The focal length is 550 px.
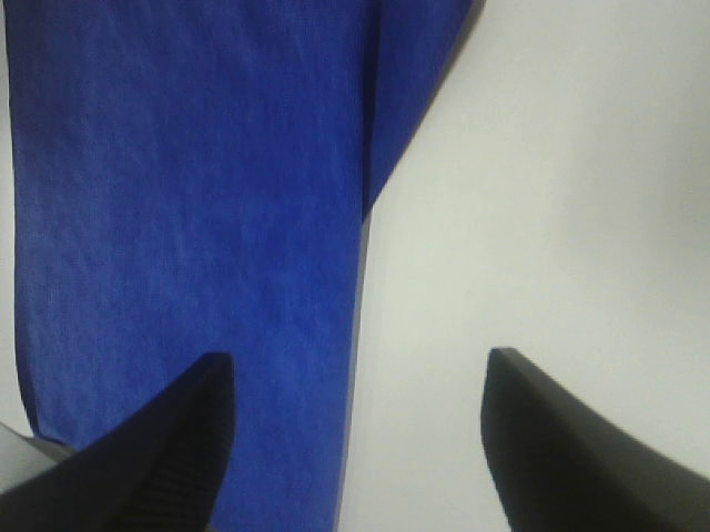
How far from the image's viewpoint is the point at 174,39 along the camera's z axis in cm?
32.4

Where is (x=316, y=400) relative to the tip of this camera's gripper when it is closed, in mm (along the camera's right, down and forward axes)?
(-23, 61, 214)

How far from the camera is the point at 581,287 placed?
260mm

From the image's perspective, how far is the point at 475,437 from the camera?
11.90 inches

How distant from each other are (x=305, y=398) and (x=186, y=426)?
0.254 m

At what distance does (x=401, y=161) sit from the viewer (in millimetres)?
283

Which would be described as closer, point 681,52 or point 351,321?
point 681,52

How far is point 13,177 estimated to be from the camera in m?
0.418

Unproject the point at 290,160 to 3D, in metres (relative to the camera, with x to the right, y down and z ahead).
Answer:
(-0.036, -0.048, 0.308)

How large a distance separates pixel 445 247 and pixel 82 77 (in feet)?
0.846

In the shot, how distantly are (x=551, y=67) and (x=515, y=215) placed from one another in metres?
0.068

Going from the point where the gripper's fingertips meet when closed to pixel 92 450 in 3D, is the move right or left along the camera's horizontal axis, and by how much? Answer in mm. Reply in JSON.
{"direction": "left", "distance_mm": 37}

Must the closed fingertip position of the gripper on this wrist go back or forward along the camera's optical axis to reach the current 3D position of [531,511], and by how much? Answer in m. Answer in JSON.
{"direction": "back", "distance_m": 0.026}

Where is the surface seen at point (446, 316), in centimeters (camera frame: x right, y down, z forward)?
(4.8, 3.7, 29.3)

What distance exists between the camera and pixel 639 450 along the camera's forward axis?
0.264ft

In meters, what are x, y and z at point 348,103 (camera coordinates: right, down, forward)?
(-0.003, -0.074, 0.285)

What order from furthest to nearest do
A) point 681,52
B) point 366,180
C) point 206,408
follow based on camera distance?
point 366,180
point 681,52
point 206,408

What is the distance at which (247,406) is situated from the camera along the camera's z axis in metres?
0.358

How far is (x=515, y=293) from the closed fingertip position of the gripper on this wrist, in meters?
0.173

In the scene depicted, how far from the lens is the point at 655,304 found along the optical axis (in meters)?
0.248

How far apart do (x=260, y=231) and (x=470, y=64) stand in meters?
0.149

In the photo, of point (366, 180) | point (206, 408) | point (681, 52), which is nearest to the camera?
point (206, 408)

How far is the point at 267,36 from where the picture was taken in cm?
29.6

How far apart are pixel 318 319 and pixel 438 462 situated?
10.5 centimetres

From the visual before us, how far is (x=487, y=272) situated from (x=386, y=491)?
0.155m

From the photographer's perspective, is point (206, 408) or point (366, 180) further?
point (366, 180)

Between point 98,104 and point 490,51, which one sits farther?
point 98,104
